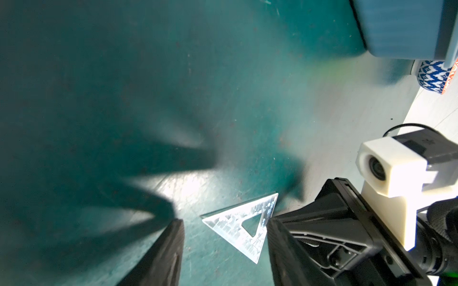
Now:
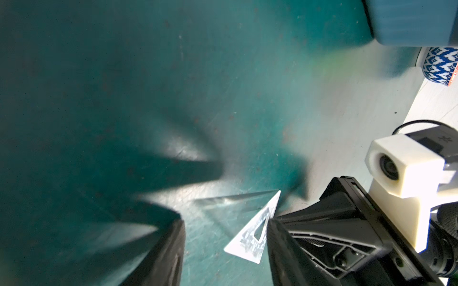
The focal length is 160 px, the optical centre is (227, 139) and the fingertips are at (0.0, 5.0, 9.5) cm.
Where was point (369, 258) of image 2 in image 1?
[361, 257]
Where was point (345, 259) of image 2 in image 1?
[339, 258]
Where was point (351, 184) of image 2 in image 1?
[345, 186]
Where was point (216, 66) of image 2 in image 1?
[219, 79]
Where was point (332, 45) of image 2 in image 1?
[327, 57]
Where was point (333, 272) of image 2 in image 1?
[327, 271]
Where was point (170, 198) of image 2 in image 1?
[175, 197]
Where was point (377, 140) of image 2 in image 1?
[366, 142]
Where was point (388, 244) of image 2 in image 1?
[378, 243]
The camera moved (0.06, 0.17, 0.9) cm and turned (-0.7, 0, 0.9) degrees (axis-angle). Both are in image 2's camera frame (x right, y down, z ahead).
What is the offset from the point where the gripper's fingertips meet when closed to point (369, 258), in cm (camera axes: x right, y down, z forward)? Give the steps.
Match in image 1: (361, 257)
Lens distortion: small
With the camera's turn undone = (361, 257) rotated by (0.7, 0, -0.9) degrees = (362, 252)
Shift in x = 362 - 369 = -7 px, too small to triangulate
Depth by eye ≈ 13.8 cm
Right of the camera ≈ 12.3 cm
Down from the camera ≈ 9.7 cm
From the fingertips = (right, down, depth) - fingertips = (12.3, 9.7, 13.8) - (0.0, 5.0, 9.5) = (12.3, 4.7, 4.3) cm
Would the fingertips close on that exact spot? no
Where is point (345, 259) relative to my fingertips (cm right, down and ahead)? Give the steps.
Match in image 1: (339, 258)
Lens distortion: small
With the camera's turn undone = (339, 258) rotated by (0.7, 0, -0.9) degrees = (340, 253)
Shift in y = 253 - 259 = -6 px, too small to triangulate
Depth by eye ≈ 15.0 cm
Right of the camera ≈ 11.1 cm
Down from the camera ≈ 10.6 cm
From the fingertips = (right, down, depth) - fingertips = (11.1, 10.6, 15.0) - (0.0, 5.0, 9.5) = (11.1, 5.6, 5.5) cm
Would the fingertips close on that exact spot? no
